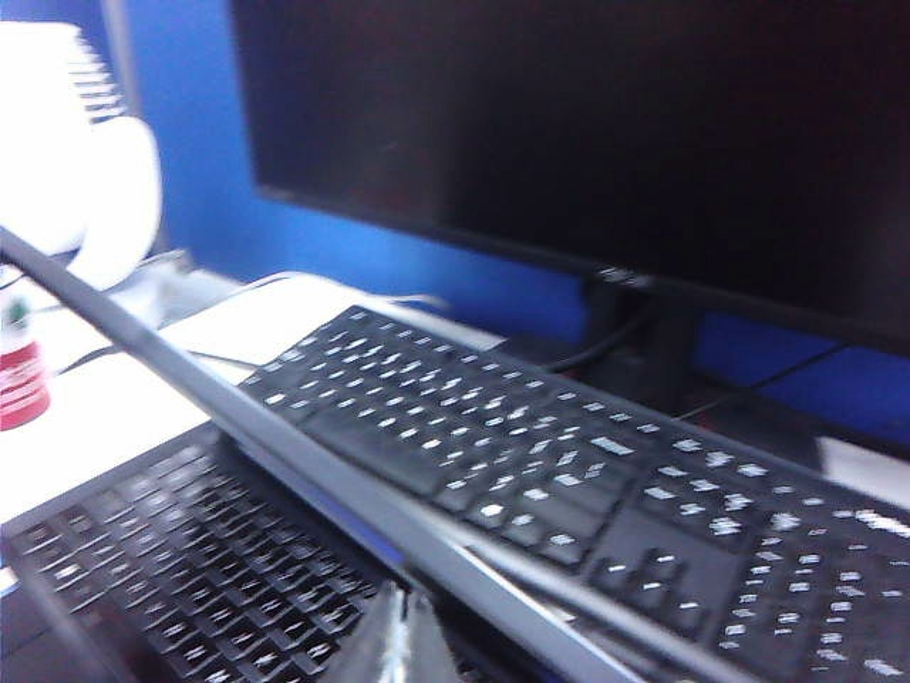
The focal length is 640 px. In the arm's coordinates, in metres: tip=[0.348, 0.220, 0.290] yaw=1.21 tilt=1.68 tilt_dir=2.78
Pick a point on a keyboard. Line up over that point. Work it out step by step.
Keyboard: pixel (769, 565)
Spot straight below the gripper: below the picture
Gap right in the picture ≈ 0.168 m
Gap up in the picture ≈ 0.187 m
Picture right, in the arm's axes = (cos(yaw), sin(yaw)) = (cos(1.21), sin(1.21)) = (0.353, 0.936)
Picture up, in the arm's axes = (-sin(yaw), cos(yaw)) = (-0.936, 0.353)
Move = gap right × picture right + gap up × picture up = 0.168 × (0.353, 0.936) + 0.187 × (-0.936, 0.353) = (-0.116, 0.223) m
Target = tip + move = (0.348, 0.220) + (-0.116, 0.223) = (0.232, 0.443) m
Distance to move = √((-0.116)² + 0.223²) = 0.251 m
Lined up to begin with (within 0.02 m)? 0.251 ≥ 0.02, so no
